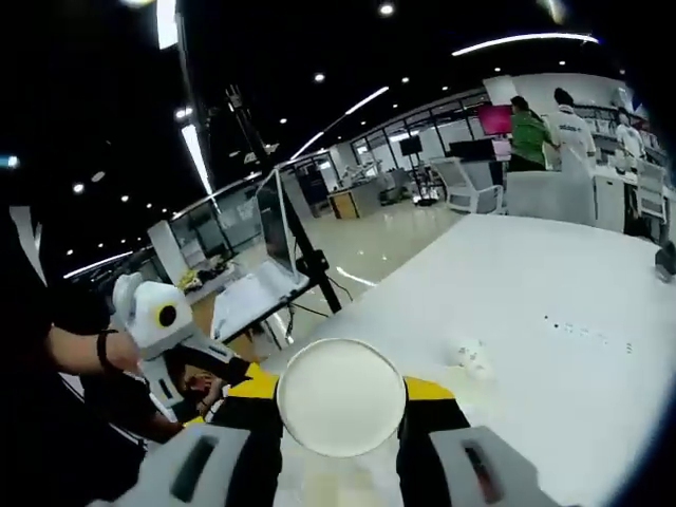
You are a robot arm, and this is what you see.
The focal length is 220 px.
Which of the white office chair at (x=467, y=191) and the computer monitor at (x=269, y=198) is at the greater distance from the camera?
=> white office chair
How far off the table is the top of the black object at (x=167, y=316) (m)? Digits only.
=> 0.295
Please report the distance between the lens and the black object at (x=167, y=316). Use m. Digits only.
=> 0.165
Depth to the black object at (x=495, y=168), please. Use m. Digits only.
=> 2.642
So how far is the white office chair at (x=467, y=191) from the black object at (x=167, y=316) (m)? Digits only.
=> 1.969
